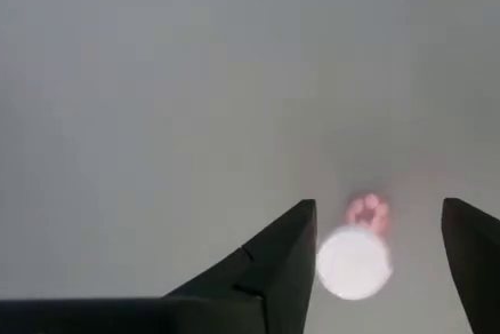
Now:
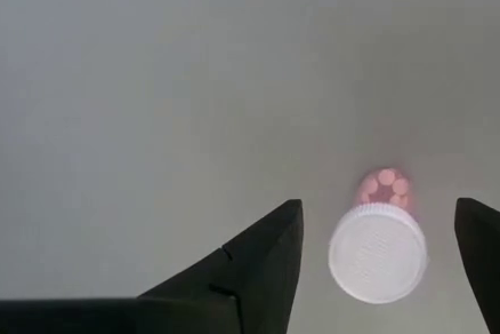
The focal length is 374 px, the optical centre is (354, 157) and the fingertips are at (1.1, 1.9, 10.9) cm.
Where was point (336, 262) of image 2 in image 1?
[323, 267]
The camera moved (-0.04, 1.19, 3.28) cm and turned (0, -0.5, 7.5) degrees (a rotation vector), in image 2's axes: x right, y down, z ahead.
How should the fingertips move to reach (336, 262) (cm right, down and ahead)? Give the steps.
Same point in image 1: (323, 267)
Lens distortion: small
With the camera's turn undone = (323, 267) rotated by (0, 0.5, -7.5) degrees = (341, 270)
Disparity in y = 270 - 262 = 8 px, too small to triangulate
Estimated depth ≈ 9.6 cm
Right of the camera = (x - centre x) * depth / focal length = (336 - 354) * 9.6 / 374 = -0.5 cm
Down from the camera = (y - centre y) * depth / focal length = (262 - 157) * 9.6 / 374 = 2.7 cm
Offset = (right, down, depth) - fingertips = (-0.5, 2.7, 9.6) - (1.1, 1.9, 10.9) = (-1.6, 0.8, -1.3) cm
Between the fingers? yes
